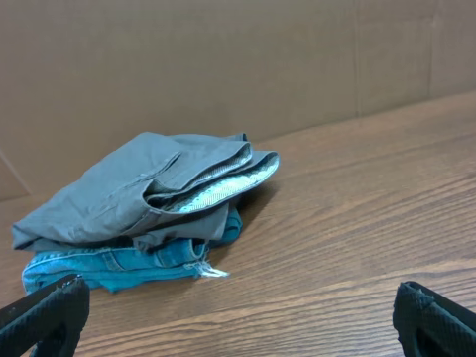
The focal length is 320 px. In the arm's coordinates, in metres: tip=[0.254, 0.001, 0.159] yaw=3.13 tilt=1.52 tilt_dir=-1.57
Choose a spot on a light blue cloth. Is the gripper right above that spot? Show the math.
Light blue cloth: at (114, 268)
Going straight down, the gripper lands: below the image
Error right in the image ≈ -0.167 m
Error up in the image ≈ 0.181 m
Image right, in the arm's axes = (cos(yaw), sin(yaw)) = (cos(3.13), sin(3.13)) = (-1.000, 0.012)
Image up, in the arm's axes = (-sin(yaw), cos(yaw)) = (-0.012, -1.000)
Move = error right × image right + error up × image up = -0.167 × (-1.000, 0.012) + 0.181 × (-0.012, -1.000) = (0.165, -0.183) m
Goal = tip + move = (0.254, 0.001) + (0.165, -0.183) = (0.419, -0.182) m
Length of the move = √(0.165² + (-0.183)²) = 0.246 m
Lined up (within 0.02 m)? 0.246 ≥ 0.02, so no
